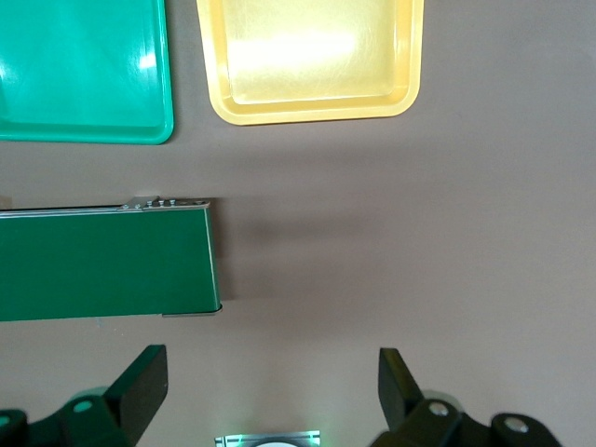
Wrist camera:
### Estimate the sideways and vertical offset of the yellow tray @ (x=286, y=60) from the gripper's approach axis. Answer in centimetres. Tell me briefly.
Go 0.4 centimetres to the left and 23.4 centimetres up.

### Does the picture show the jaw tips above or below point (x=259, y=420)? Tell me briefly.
In the picture, the jaw tips are above point (x=259, y=420).

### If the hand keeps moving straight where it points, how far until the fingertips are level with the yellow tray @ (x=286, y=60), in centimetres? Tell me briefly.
32.6 centimetres along the approach axis.

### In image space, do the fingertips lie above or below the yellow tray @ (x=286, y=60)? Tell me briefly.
In the photo, the fingertips are below the yellow tray @ (x=286, y=60).

